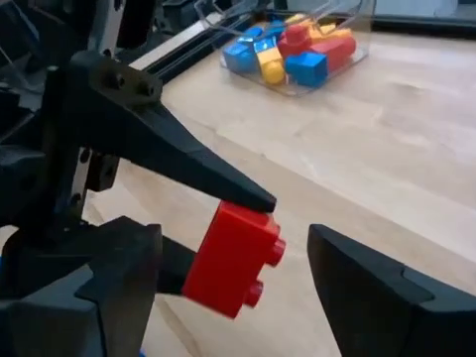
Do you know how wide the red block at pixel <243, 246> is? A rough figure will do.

Around 20 millimetres

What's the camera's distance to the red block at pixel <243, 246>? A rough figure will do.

Around 103 millimetres

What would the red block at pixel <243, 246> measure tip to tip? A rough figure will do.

Around 37 millimetres

